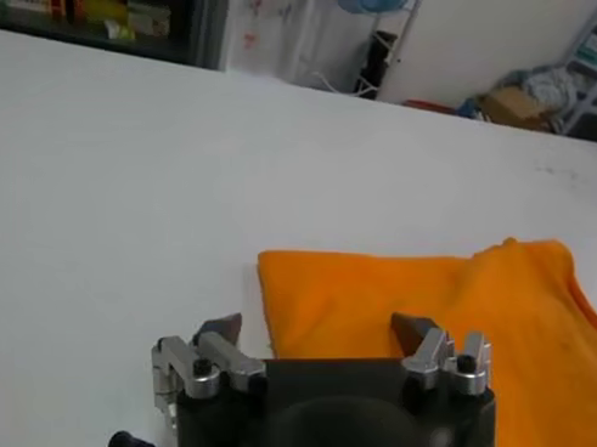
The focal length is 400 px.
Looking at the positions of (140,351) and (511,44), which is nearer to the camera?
(140,351)

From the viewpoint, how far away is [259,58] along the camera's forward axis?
1479 mm

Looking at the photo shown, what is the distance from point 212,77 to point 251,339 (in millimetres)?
390

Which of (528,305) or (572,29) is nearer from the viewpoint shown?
(528,305)

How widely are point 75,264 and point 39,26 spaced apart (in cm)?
141.8

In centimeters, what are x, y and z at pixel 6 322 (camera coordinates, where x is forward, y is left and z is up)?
(20.5, 15.1, -5.1)

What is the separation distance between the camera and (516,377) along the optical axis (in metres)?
0.245

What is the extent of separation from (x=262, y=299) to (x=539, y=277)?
0.226 metres

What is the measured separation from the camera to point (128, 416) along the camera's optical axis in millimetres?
189

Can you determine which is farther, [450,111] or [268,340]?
[450,111]

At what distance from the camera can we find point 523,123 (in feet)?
6.840

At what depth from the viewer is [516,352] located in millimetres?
256

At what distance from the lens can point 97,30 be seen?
1.394 m

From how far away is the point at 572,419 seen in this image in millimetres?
231

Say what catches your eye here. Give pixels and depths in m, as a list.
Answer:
- folded T-shirt (457,316): 0.271 m

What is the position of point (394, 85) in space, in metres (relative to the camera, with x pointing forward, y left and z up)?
(2.158, -0.520, 0.746)

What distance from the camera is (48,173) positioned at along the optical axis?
11.72 inches

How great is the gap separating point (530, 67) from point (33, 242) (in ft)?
9.107
